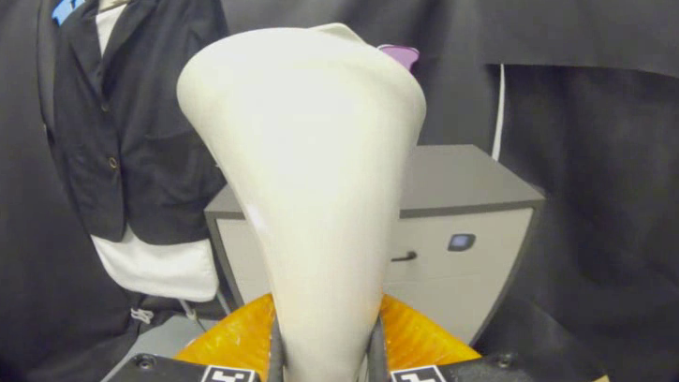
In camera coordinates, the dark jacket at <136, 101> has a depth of 15.8 inches.
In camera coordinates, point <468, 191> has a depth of 20.0 inches.
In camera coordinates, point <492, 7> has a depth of 26.2 inches.
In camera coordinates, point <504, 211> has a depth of 18.7 inches.
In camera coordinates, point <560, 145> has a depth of 25.0 inches.
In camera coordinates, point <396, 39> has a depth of 31.4 inches.
